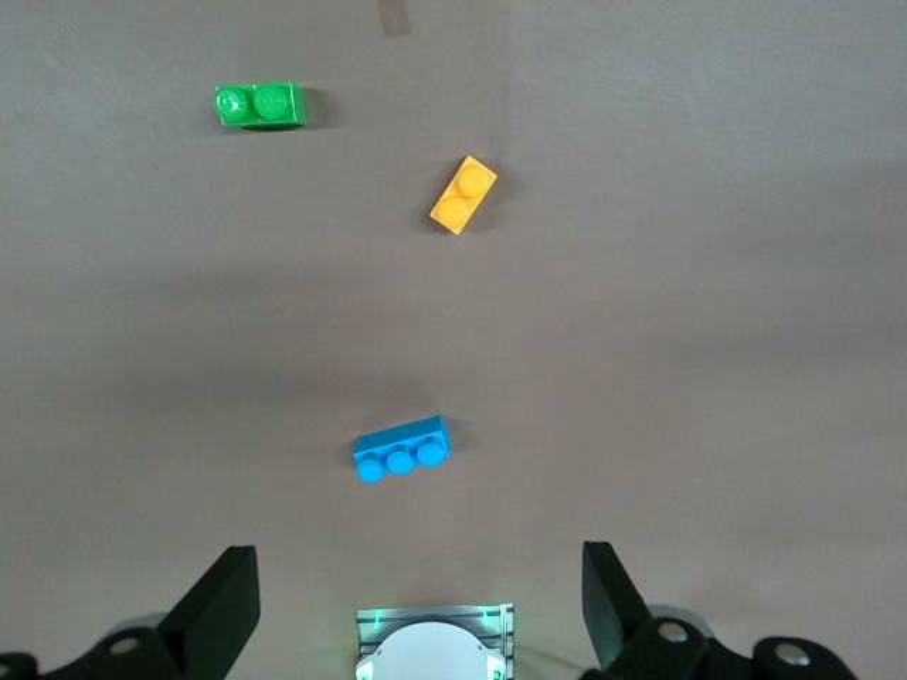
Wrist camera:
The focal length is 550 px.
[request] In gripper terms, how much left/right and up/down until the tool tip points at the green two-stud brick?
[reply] 150 mm to the left, 232 mm up
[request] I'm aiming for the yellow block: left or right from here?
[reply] Right
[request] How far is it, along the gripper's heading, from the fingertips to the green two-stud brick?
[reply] Around 299 mm
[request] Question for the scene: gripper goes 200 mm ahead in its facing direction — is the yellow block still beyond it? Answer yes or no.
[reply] Yes
